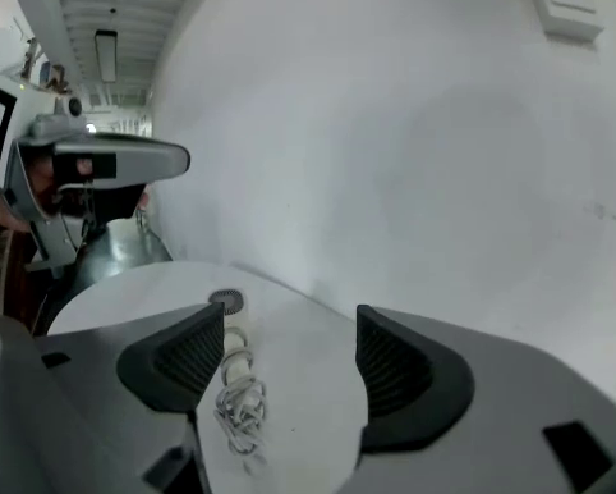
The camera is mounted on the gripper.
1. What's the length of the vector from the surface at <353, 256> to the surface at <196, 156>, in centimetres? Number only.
88.7
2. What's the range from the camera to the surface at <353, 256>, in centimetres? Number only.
37.4
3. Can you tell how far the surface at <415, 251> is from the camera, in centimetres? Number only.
29.1
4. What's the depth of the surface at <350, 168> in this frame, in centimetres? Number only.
32.3
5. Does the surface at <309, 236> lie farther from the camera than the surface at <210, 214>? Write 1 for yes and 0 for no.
0
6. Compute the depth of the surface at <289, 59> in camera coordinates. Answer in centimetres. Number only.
31.6
